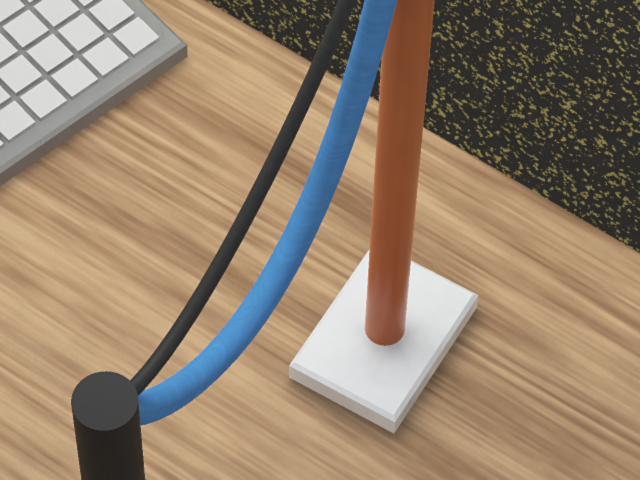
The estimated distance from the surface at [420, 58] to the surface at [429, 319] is 22 centimeters.
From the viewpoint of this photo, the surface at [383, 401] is 119 centimeters away.
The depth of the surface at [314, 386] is 121 centimeters.
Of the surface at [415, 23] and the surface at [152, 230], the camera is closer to the surface at [415, 23].
